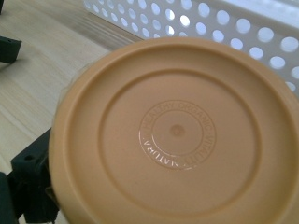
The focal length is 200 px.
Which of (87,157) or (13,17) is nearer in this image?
(87,157)

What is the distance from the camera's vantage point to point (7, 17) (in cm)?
25.2

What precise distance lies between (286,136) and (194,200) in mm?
37

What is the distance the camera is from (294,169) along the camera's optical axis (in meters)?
0.061

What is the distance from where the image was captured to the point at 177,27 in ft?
0.534

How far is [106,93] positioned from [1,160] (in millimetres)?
129

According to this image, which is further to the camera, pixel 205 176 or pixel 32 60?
pixel 32 60

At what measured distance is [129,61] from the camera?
79 mm

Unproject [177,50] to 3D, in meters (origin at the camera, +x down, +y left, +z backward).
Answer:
(-0.025, -0.011, -0.081)

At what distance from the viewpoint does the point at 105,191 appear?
6.0 cm

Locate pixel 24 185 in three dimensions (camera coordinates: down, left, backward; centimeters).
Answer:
(2.4, 4.0, -6.6)

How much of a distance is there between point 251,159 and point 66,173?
5.8cm

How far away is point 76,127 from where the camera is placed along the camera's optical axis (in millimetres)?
68

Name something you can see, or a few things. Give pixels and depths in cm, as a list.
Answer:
- round lid (180, 135): 7.1 cm

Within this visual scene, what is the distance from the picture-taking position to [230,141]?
2.73 inches

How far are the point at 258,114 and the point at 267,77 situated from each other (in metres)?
0.014

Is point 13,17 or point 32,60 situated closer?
point 32,60

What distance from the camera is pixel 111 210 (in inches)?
2.26
